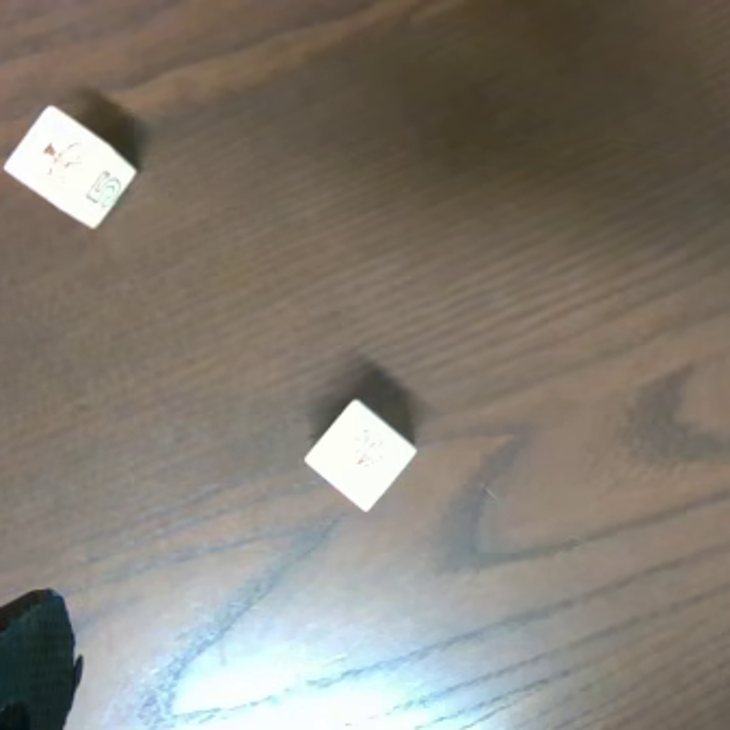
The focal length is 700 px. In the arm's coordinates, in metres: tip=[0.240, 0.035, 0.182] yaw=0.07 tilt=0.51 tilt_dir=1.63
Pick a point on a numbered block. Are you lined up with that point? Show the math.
Numbered block: pixel (359, 456)
Where the gripper would land: (402, 508)
Gap right in the picture ≈ -0.015 m
Gap up in the picture ≈ 0.022 m
Picture right, in the arm's axes = (cos(yaw), sin(yaw)) = (cos(0.07), sin(0.07)) = (0.998, 0.070)
Picture up, in the arm's axes = (-sin(yaw), cos(yaw)) = (-0.070, 0.998)
Move = gap right × picture right + gap up × picture up = -0.015 × (0.998, 0.070) + 0.022 × (-0.070, 0.998) = (-0.017, 0.021) m
Goal = tip + move = (0.240, 0.035) + (-0.017, 0.021) = (0.223, 0.056) m
Length of the move = √((-0.017)² + 0.021²) = 0.027 m
Lined up (within 0.02 m)? 0.027 ≥ 0.02, so no
